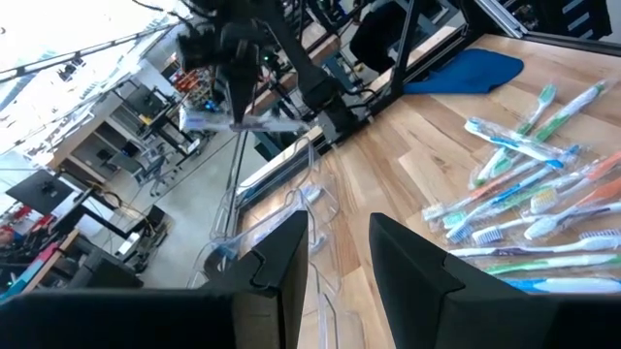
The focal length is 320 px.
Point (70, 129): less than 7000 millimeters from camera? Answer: Yes.
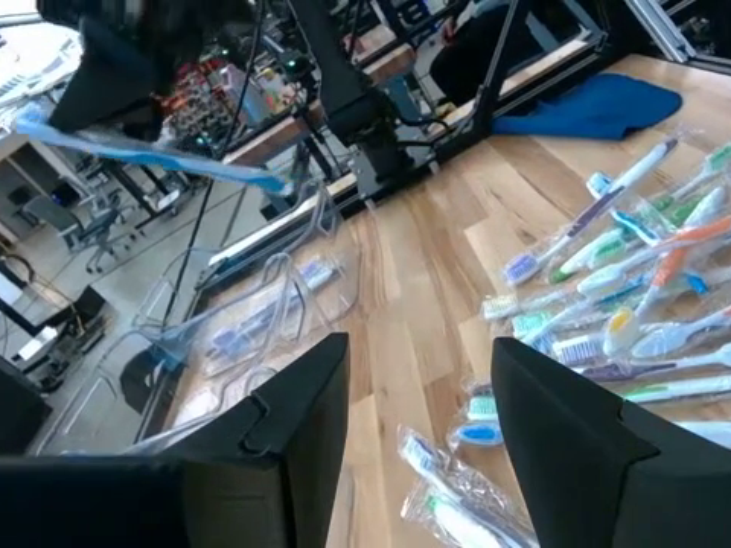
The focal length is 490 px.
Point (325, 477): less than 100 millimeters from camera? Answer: Yes.
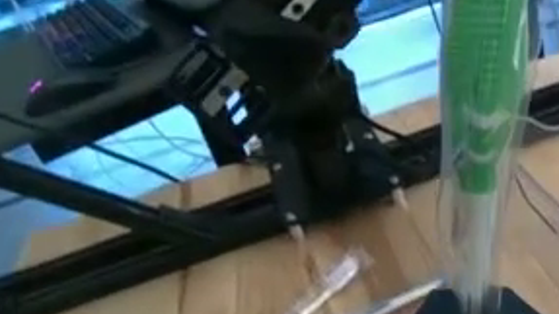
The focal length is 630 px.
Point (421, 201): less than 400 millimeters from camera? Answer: No.
